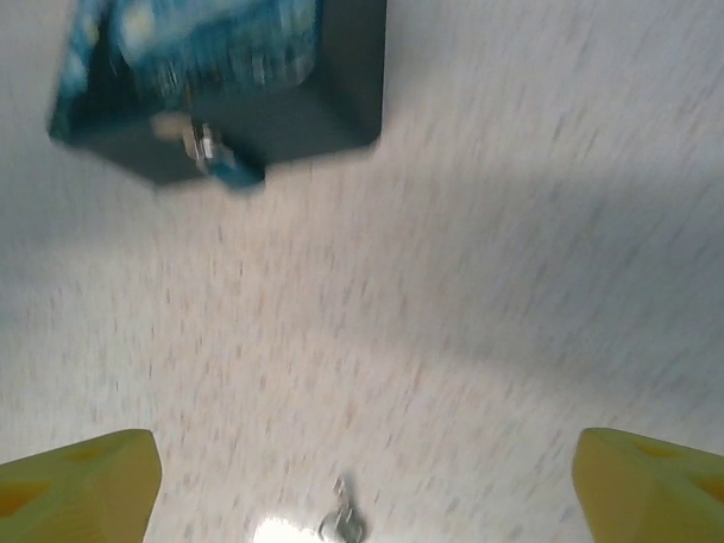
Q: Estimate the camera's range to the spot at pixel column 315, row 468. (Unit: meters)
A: Roughly 0.222m
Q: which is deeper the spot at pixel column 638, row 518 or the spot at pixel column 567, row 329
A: The spot at pixel column 567, row 329
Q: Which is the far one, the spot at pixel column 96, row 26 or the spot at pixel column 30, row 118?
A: The spot at pixel column 30, row 118
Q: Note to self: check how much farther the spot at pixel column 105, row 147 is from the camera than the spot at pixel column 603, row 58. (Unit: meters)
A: Roughly 0.040m
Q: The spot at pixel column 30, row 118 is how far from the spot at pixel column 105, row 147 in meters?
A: Roughly 0.234m
